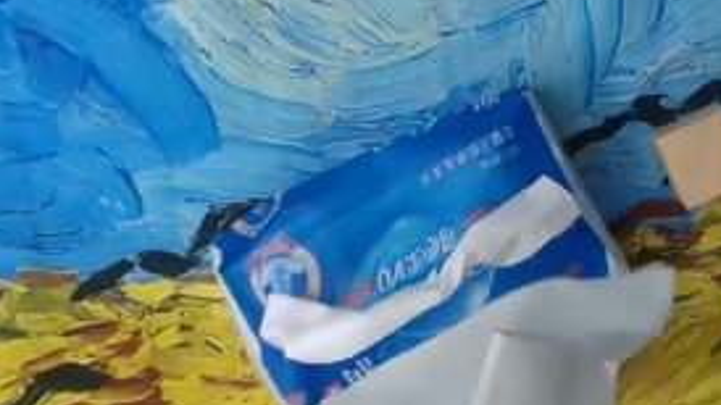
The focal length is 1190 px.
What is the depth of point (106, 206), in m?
0.487
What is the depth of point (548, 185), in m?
0.424
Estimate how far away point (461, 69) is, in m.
0.477
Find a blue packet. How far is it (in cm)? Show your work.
Position in the image: (348, 240)
Endpoints: (243, 331), (571, 175)
Size in the image = √((571 - 243)² + (331 - 175)²) = 363 px
Actual size ≈ 13.7 cm
Distance = focal length × actual size / size in the image = 1190 × 13.7 / 363 = 44.9 cm
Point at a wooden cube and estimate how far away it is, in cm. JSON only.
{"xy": [701, 143], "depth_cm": 44.9}
